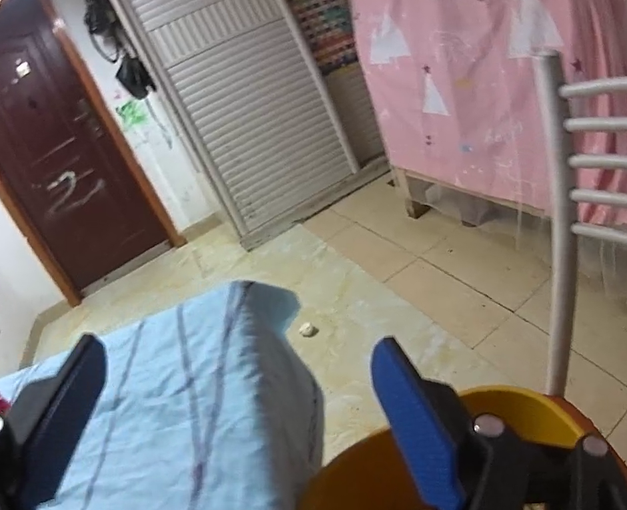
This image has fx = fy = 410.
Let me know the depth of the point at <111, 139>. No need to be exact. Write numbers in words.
Two thousand two hundred twenty-eight millimetres.
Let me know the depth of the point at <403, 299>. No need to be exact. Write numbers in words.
One thousand four hundred twenty-two millimetres.
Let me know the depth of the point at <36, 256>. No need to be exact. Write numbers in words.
Two thousand two hundred two millimetres.
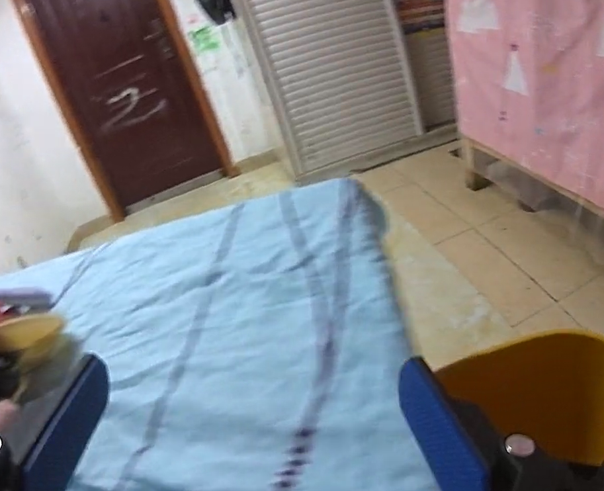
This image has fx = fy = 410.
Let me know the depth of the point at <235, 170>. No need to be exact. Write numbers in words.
Two thousand six hundred eleven millimetres.
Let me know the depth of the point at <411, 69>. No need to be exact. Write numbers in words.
Two thousand two millimetres.
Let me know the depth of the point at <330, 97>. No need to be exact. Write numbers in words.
One thousand nine hundred fifty-two millimetres.
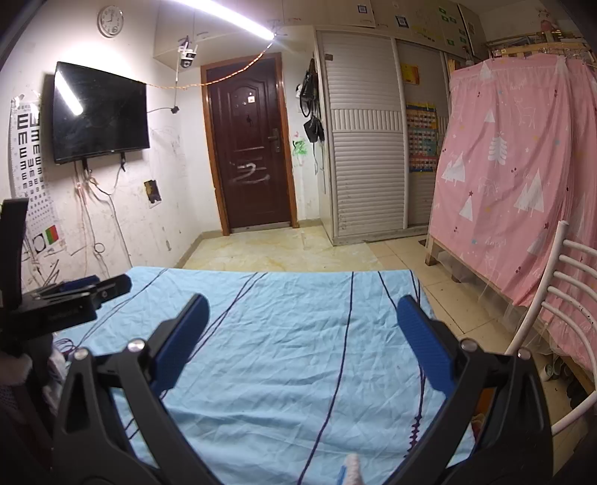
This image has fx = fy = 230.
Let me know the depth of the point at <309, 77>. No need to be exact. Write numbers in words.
One thousand five hundred seventy-six millimetres.
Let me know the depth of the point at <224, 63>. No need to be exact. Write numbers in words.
One thousand eight hundred eighty-nine millimetres.
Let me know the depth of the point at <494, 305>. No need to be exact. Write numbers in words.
Eight hundred ninety-seven millimetres.
